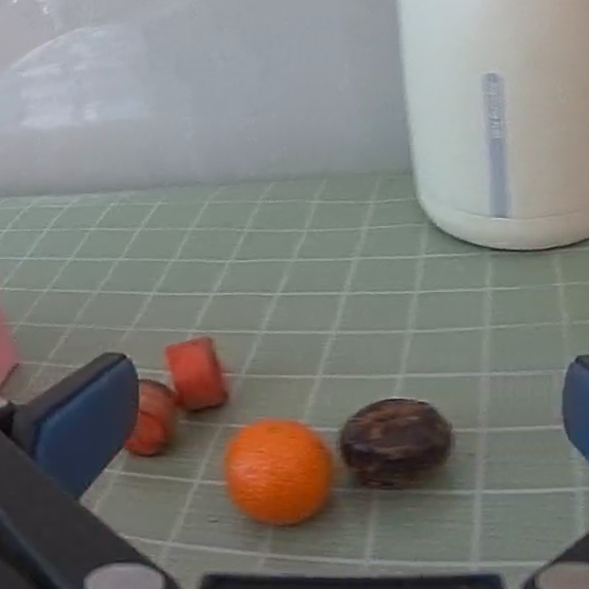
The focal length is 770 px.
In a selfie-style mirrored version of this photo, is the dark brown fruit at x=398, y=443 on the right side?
no
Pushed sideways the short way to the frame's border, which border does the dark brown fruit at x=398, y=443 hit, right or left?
right
